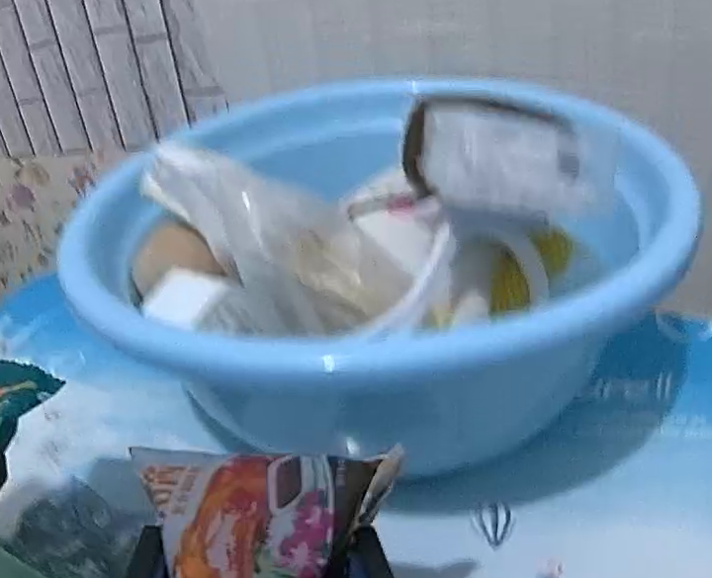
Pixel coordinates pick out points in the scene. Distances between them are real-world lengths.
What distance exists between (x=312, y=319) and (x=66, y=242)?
111 millimetres

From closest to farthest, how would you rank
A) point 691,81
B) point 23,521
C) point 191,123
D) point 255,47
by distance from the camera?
point 23,521
point 691,81
point 255,47
point 191,123

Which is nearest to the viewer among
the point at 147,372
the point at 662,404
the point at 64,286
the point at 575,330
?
the point at 575,330

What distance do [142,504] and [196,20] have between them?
0.744 m

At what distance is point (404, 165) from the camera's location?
19.0cm

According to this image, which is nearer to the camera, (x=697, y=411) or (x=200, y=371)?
(x=200, y=371)

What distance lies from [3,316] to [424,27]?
58.5cm

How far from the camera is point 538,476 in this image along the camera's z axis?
218mm

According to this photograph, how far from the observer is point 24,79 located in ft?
2.999

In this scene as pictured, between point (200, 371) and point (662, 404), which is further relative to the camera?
point (662, 404)

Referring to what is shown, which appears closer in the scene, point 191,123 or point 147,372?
point 147,372

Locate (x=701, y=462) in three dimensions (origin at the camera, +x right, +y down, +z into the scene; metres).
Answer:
(0.145, 0.064, 0.212)

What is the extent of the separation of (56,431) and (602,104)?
69.2 cm

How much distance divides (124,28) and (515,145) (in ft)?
2.736

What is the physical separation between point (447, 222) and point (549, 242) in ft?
0.155

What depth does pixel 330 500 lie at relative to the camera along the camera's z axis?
10.7cm

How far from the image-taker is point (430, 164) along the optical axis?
177 mm

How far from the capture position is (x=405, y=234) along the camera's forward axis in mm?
200

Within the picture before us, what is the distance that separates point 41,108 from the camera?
0.944 m

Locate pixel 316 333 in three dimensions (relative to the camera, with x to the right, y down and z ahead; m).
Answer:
(-0.011, 0.013, 0.173)

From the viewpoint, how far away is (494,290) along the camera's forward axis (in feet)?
0.655

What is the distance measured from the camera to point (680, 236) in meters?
0.168

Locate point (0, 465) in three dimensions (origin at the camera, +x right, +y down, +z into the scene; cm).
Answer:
(-9.6, 4.6, 13.9)
